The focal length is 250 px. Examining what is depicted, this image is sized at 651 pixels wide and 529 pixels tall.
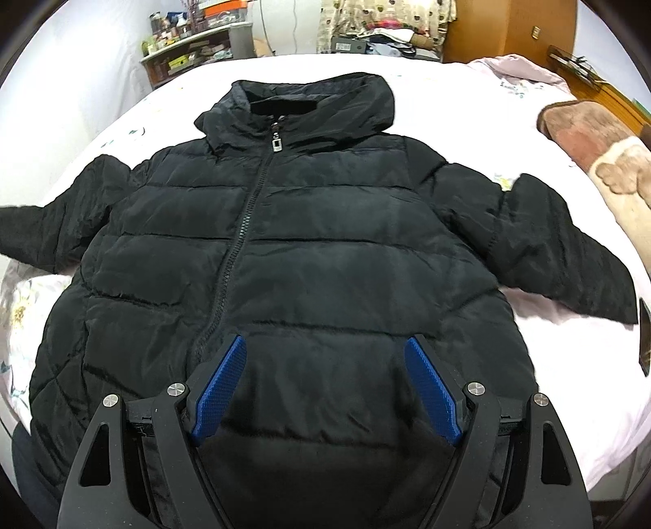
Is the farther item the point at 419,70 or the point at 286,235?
the point at 419,70

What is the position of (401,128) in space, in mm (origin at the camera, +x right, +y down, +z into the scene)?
(133, -247, 363)

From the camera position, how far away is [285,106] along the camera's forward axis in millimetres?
283

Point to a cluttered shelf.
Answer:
(195,36)

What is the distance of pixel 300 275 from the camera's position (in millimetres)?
192

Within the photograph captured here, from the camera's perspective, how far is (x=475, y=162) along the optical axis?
30.9cm

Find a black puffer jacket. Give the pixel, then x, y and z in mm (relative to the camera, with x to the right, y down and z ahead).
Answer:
(325,243), at (2, -24, 210)

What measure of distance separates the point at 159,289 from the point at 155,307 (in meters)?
0.02

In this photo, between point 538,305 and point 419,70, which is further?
point 419,70

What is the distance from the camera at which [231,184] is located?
0.26 metres

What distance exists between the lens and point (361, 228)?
218 mm

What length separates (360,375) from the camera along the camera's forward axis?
142 millimetres

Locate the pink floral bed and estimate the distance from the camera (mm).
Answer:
[447,89], 516 mm

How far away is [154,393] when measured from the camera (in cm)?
12.9

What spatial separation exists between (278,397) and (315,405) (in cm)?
2.2

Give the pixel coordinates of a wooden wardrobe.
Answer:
(508, 29)

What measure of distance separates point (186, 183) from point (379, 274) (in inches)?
9.85

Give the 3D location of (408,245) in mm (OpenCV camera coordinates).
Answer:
(73, -24, 207)

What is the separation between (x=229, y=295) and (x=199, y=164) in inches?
8.04

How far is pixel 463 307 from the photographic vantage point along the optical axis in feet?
0.56

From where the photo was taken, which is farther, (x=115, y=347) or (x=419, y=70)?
(x=419, y=70)
